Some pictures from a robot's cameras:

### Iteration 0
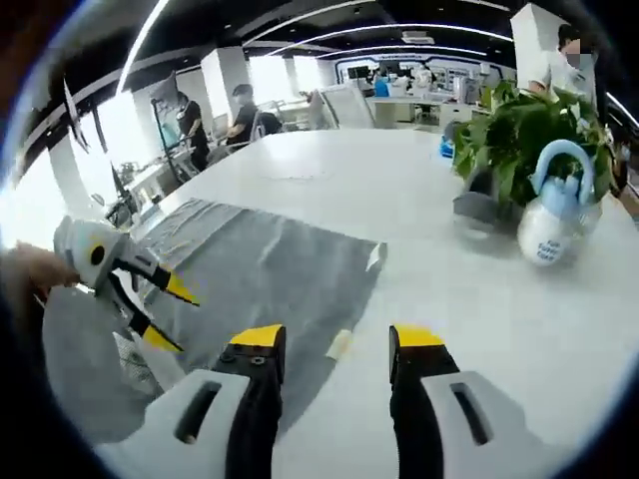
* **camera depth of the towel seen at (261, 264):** 34.1 centimeters

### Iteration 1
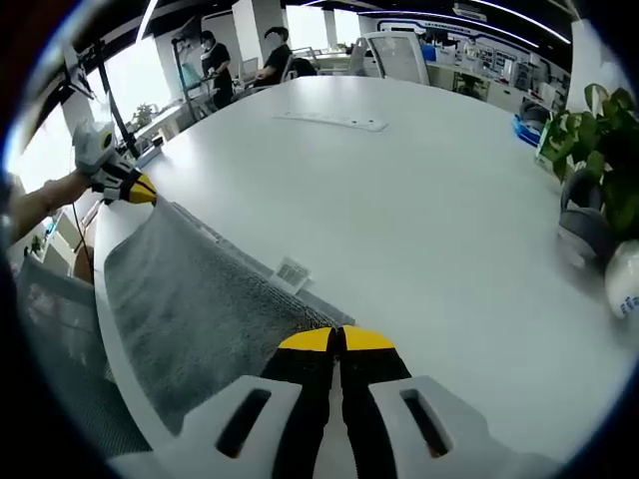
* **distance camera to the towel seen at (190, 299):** 16.5 centimeters
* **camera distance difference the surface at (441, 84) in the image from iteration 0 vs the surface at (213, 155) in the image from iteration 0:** 210.2 centimeters

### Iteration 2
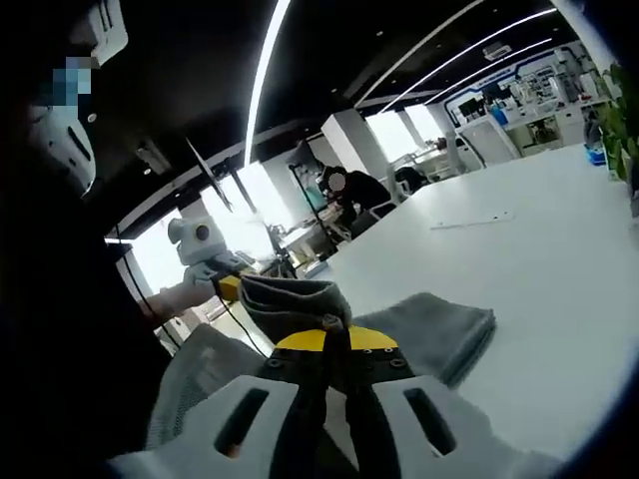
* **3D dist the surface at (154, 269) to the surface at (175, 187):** 196.0 centimeters
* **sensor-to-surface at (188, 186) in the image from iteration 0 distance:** 78.6 centimeters
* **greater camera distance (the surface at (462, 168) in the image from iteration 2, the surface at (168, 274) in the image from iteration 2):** The surface at (168, 274) in the image from iteration 2
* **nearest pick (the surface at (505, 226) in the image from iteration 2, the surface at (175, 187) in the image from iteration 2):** The surface at (505, 226) in the image from iteration 2
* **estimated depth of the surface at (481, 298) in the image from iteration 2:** 26.6 centimeters
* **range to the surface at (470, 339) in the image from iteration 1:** 12.3 centimeters
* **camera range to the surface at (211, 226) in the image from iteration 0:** 46.8 centimeters
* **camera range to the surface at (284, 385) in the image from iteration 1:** 5.7 centimeters
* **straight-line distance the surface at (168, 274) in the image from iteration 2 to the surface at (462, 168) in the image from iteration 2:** 562.2 centimeters
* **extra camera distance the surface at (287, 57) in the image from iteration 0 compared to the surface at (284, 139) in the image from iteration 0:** 330.2 centimeters
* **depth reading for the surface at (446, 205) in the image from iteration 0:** 39.7 centimeters
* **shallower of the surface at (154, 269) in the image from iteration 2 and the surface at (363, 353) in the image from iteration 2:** The surface at (363, 353) in the image from iteration 2
